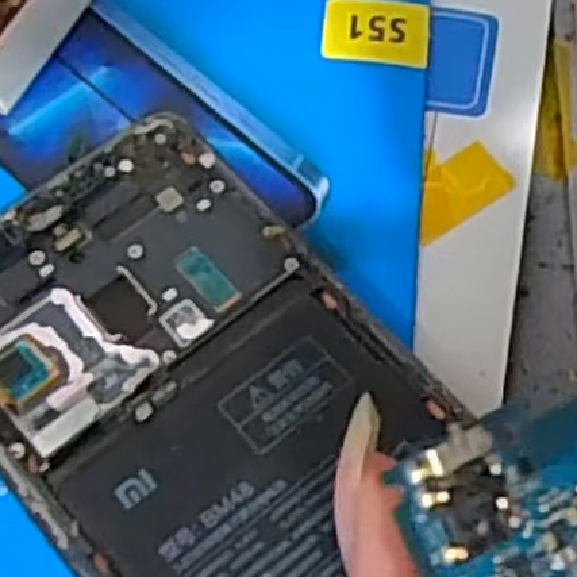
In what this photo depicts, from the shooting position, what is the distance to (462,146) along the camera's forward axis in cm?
23.6

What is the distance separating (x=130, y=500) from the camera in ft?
0.625

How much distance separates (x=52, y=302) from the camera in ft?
0.706

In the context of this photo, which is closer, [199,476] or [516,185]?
[199,476]

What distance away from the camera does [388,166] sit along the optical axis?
0.233m

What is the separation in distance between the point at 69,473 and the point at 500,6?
0.154m

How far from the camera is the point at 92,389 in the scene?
206 mm

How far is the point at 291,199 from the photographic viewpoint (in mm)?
229

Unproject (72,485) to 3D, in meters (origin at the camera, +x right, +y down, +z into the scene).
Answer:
(-0.041, 0.038, 0.194)

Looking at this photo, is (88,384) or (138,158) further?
(138,158)

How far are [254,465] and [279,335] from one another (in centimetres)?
2.8

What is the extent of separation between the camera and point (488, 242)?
8.80 inches

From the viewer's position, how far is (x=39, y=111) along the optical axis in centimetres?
24.3

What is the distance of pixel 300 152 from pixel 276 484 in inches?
3.18

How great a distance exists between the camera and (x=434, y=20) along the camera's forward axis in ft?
0.826

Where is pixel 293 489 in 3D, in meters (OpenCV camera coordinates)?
(0.001, 0.038, 0.189)

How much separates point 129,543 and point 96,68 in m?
0.117

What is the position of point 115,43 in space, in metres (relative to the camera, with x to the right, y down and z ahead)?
(-0.041, -0.058, 0.250)

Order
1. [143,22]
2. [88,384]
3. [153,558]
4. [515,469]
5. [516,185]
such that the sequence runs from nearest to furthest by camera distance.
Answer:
[515,469], [153,558], [88,384], [516,185], [143,22]

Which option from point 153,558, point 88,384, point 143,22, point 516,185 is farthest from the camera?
point 143,22

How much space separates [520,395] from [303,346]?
0.156ft

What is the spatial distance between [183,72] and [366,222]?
59mm

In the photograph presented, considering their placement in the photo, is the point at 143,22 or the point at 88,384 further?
the point at 143,22
